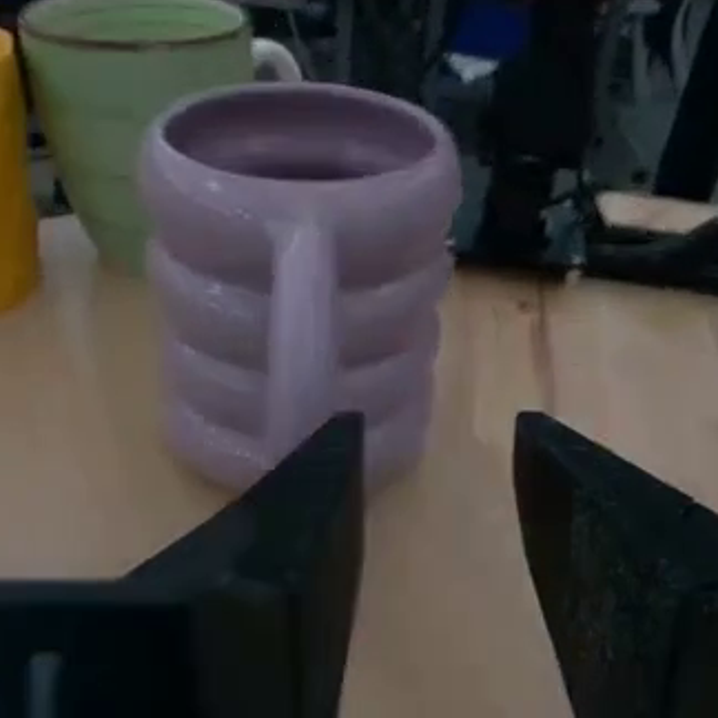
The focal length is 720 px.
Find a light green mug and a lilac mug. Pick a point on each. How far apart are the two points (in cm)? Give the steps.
Light green mug: at (127, 49), depth ≈ 25.1 cm
Lilac mug: at (289, 300), depth ≈ 14.8 cm
Offset across the image ≈ 11.6 cm
Depth offset = 25.1 − 14.8 = 10.3 cm
Distance = √(offset across the image² + depth offset²) = √(11.6² + 10.3²) = 15.5 cm
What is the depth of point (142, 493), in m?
0.214
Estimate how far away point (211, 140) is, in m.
0.198
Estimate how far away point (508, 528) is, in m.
0.217
